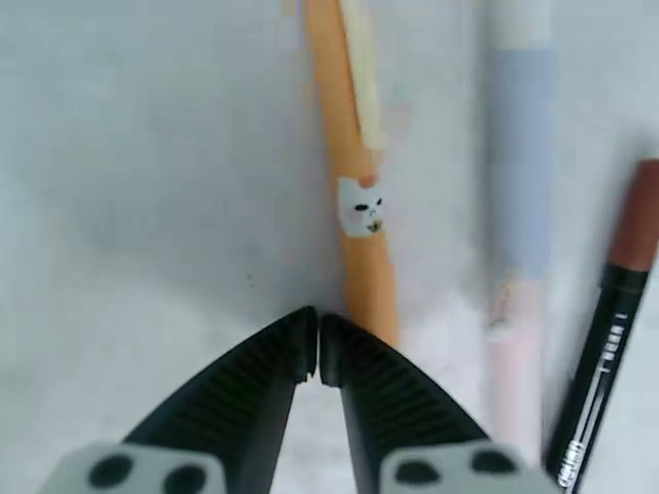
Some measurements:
Input: How far apart are the spot at column 536, row 283 and the spot at column 198, row 420 in real space, point to point? (in cm)
Output: 9.0
Input: How far is the orange pen near column 355, row 206 from where the picture was taken? (in cm)
Output: 11.5
Input: camera to the spot at column 536, row 283 distance pls
(in cm)
Output: 12.3
Input: Range to the spot at column 319, row 154? (in cm)
Output: 11.0
Input: The spot at column 434, row 468 from the orange pen near column 355, row 206, distance? (in cm)
Output: 6.3
